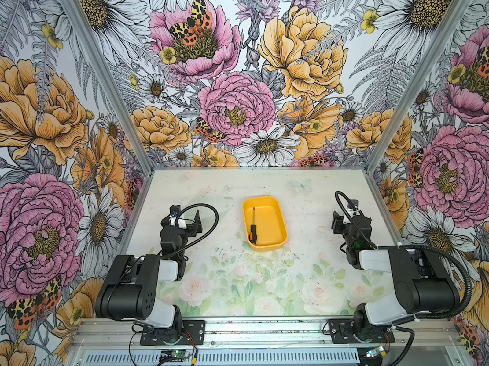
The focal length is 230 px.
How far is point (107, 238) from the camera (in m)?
0.917
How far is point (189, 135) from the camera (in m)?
1.121
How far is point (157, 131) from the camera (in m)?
1.102
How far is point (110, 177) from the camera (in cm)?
94.2
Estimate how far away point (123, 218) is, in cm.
104.2
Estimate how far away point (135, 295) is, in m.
0.448
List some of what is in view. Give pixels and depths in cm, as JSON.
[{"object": "black orange handled screwdriver", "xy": [253, 238], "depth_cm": 94.5}, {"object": "yellow plastic bin", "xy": [266, 213], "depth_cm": 105.6}]
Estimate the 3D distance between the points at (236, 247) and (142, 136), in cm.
69.8
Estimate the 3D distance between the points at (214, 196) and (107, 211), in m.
0.443
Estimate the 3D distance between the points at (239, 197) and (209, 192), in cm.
15.2
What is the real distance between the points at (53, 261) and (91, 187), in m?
0.272
